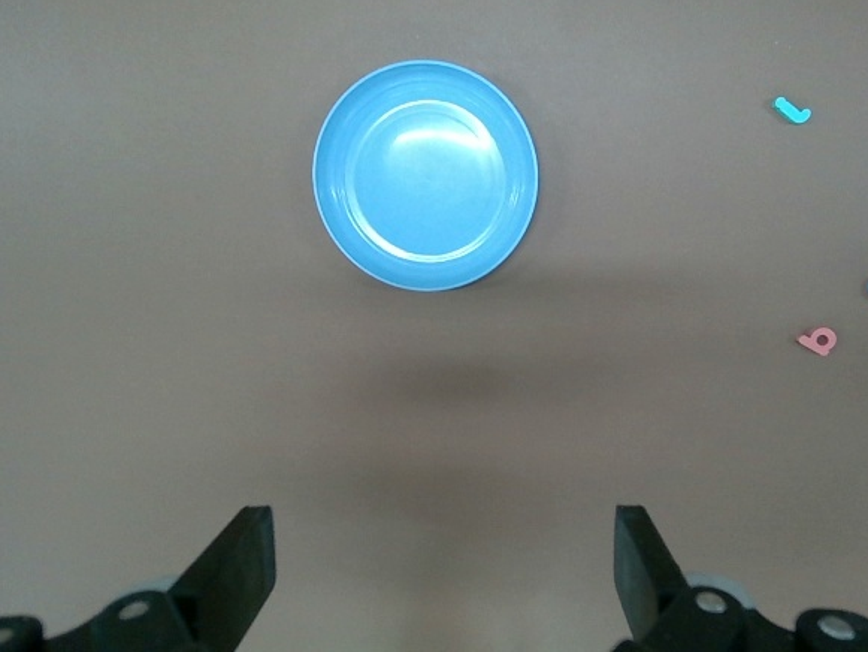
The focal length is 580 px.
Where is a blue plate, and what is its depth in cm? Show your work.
Pixel: (426, 162)
Edge pixels: (425, 62), (425, 290)
Apparent size = 290 - 62 = 228 px
True size ≈ 19.8 cm
Distance = focal length · true size / apparent size = 580 · 19.8 / 228 = 50.4 cm
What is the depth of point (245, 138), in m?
0.525
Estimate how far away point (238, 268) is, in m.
0.550
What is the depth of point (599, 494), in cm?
58.6
